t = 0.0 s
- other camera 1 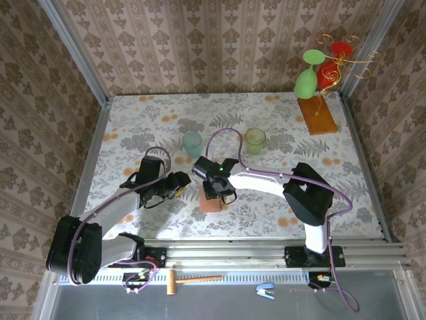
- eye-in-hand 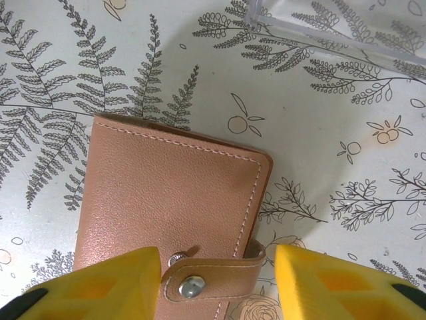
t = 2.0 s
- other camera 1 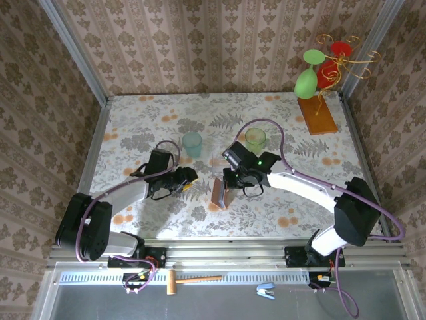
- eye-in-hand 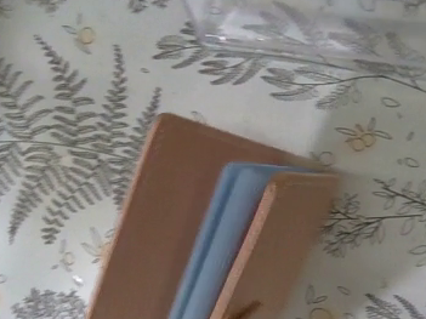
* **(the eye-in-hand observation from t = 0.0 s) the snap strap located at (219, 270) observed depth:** 10.0 cm.
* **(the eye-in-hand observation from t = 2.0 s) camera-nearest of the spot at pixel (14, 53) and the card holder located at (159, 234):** The card holder located at (159, 234).
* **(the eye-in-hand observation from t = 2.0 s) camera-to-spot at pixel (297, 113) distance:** 19.1 cm.
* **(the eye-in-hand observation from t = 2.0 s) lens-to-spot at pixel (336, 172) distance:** 18.7 cm.
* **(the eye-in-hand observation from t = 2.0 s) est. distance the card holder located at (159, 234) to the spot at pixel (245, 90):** 7.1 cm.
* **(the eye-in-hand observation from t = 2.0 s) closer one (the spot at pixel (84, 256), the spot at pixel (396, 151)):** The spot at pixel (396, 151).
